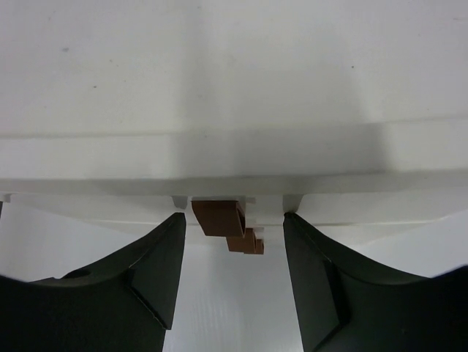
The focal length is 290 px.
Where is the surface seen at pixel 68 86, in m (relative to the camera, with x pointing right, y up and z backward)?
(-0.069, 0.037, -0.115)

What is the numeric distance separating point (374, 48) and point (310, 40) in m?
0.023

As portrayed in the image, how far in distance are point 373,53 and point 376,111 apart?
0.079 feet

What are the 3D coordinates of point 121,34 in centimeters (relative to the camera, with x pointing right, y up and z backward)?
(-5.0, 6.1, -12.0)

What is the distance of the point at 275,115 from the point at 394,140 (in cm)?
3.8

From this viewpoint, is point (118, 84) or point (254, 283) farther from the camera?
point (254, 283)

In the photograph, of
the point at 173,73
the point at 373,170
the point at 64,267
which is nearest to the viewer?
the point at 373,170

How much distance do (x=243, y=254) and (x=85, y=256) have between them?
0.193 meters

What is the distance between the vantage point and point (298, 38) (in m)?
0.108

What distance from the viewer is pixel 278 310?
0.297 m

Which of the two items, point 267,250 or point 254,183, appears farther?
point 267,250

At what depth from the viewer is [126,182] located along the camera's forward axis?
9.8 centimetres

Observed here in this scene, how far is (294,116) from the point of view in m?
0.097

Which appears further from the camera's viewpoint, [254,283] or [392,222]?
[254,283]

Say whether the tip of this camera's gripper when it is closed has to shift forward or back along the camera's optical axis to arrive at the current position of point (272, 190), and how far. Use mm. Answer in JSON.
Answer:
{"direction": "back", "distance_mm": 45}

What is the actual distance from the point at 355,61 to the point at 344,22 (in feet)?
0.059

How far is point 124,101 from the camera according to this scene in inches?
4.28

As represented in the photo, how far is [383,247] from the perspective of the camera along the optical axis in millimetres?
300

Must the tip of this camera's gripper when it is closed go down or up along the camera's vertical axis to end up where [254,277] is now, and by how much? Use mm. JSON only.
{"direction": "down", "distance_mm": 84}

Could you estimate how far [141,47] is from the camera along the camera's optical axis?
0.117m

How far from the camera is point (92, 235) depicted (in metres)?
0.352

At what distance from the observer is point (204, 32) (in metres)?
0.114

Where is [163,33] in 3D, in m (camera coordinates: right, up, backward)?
(-0.031, 0.060, -0.117)

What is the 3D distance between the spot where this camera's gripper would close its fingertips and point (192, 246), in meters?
0.195

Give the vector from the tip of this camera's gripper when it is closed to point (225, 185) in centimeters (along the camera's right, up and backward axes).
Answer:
(-0.2, 2.0, 5.1)

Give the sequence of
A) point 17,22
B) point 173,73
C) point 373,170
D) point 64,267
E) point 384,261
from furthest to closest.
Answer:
point 64,267 → point 384,261 → point 17,22 → point 173,73 → point 373,170

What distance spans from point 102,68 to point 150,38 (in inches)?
0.90
